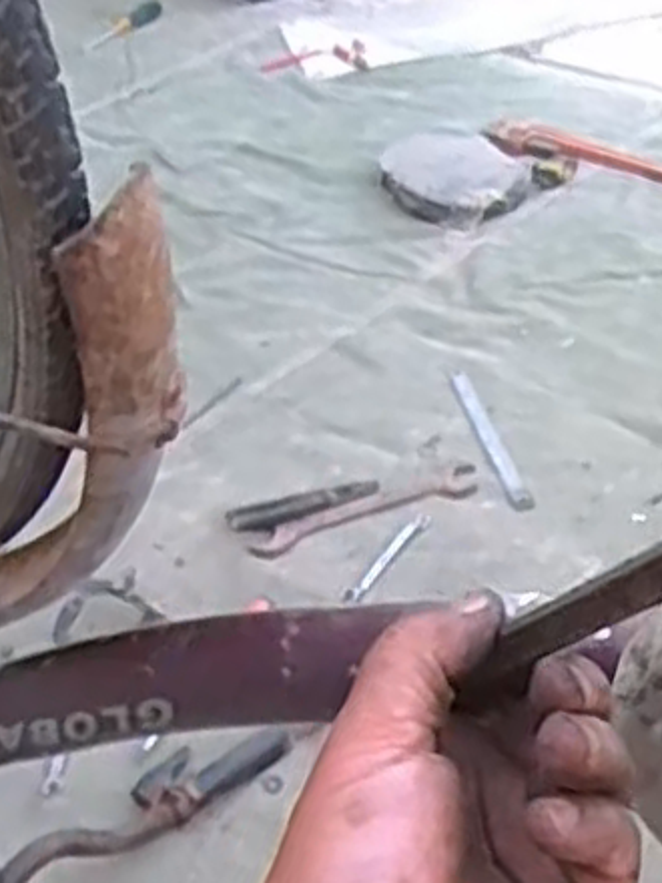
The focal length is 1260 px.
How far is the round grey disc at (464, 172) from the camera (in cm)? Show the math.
Opposite edges: (380, 177), (531, 177)
Physical size ≈ 22.0 cm
Size in pixels = 531 - 380 = 151 px
Depth = focal length × physical size / size in pixels = 1260 × 22.0 / 151 = 183.6 cm
